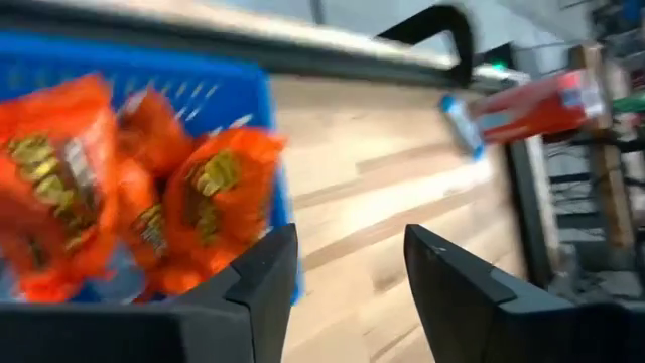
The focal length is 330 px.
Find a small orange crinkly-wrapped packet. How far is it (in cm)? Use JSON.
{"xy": [220, 186], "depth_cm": 13.7}
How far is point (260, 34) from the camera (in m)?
0.211
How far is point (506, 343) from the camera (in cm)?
5.8
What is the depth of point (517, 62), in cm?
170.1
